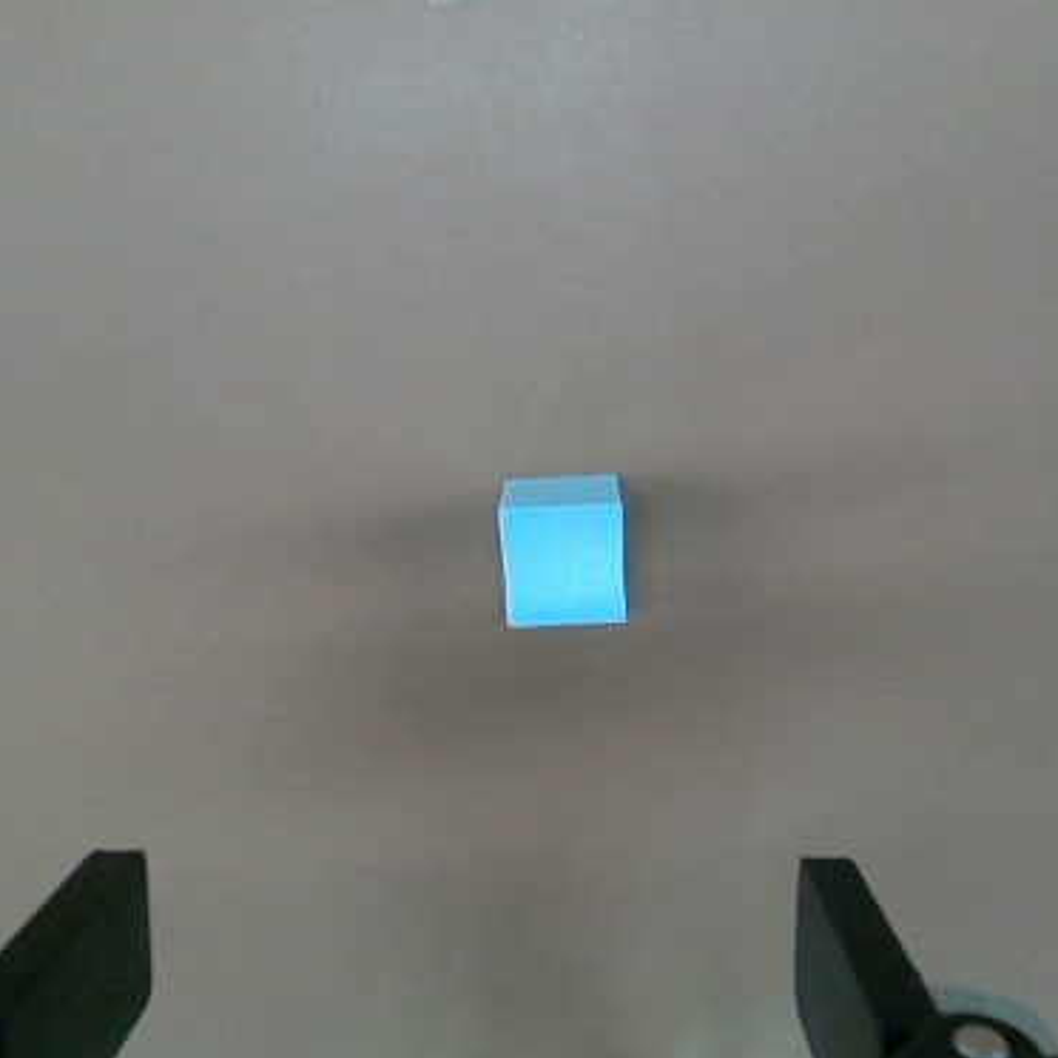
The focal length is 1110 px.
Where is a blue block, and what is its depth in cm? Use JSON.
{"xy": [564, 550], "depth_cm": 53.1}
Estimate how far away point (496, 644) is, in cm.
60.7
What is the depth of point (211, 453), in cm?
58.6
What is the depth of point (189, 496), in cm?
59.2
